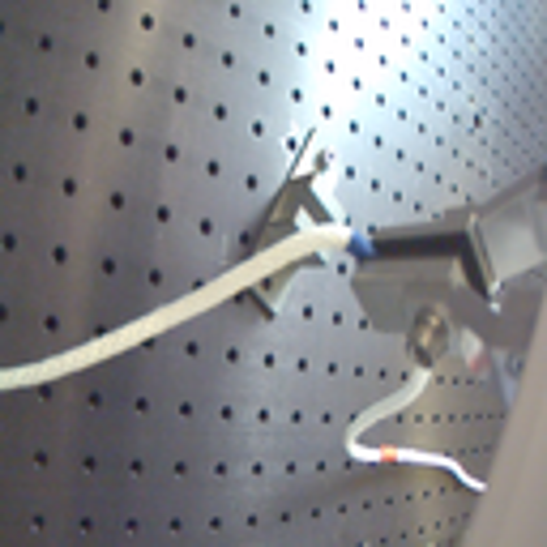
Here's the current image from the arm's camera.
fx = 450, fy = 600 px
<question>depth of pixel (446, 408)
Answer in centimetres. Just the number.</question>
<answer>36.2</answer>
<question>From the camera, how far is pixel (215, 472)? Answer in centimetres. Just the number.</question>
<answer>25.0</answer>
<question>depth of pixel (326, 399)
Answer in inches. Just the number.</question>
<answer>11.2</answer>
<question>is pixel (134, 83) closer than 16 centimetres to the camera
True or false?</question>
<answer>False</answer>
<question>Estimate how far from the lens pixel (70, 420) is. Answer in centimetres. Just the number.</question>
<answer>19.5</answer>
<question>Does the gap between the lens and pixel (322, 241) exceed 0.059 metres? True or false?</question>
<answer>True</answer>
